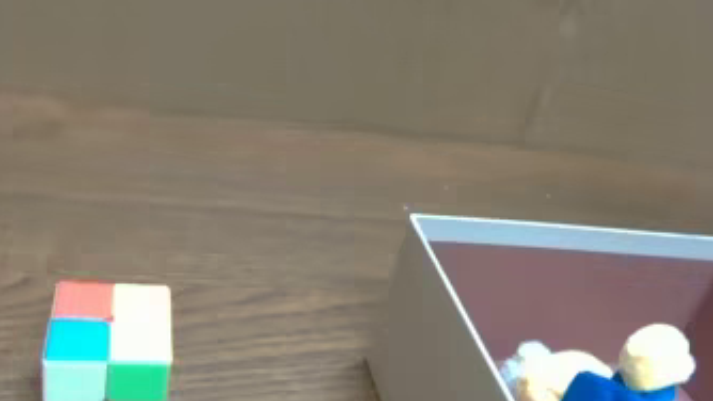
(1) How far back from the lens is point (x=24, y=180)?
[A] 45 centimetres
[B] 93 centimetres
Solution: [A]
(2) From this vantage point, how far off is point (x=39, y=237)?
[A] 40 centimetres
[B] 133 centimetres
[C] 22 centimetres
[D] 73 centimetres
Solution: [A]
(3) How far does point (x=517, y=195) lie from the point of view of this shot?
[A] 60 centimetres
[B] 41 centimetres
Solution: [A]
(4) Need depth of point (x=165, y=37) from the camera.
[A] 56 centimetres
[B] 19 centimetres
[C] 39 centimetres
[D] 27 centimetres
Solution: [A]
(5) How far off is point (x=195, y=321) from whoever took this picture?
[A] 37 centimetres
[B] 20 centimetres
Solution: [A]
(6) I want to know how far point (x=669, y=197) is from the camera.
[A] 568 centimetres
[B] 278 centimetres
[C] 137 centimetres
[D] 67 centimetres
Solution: [D]
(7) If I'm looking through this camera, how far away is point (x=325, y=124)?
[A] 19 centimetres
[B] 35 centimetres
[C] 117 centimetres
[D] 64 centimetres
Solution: [D]
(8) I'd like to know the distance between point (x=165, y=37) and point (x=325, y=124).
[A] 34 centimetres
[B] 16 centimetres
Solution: [B]
